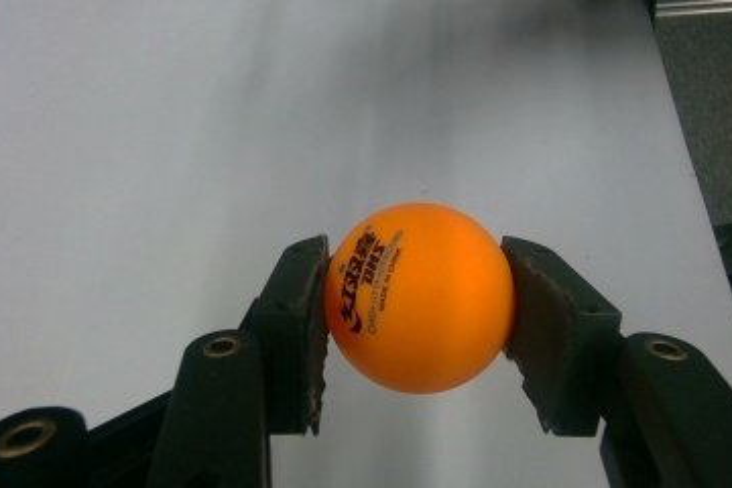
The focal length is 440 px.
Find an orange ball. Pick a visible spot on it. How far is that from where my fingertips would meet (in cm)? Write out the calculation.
Where the fingertips would meet: pixel (413, 273), depth ~ 11.4 cm
Orange ball: pixel (419, 283), depth ~ 7.0 cm
Ahead = object depth - fingertip depth = 7.0 - 11.4 = -4.4 cm
Right of the fingertips ~ -0.3 cm
Down from the fingertips ~ -0.1 cm
Distance = sqrt(ahead**2 + right**2 + down**2) = sqrt((-4.4)**2 + (-0.3)**2 + (-0.1)**2) = 4.4 cm
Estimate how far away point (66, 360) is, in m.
0.207
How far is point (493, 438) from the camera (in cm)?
16.8
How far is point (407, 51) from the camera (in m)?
0.256
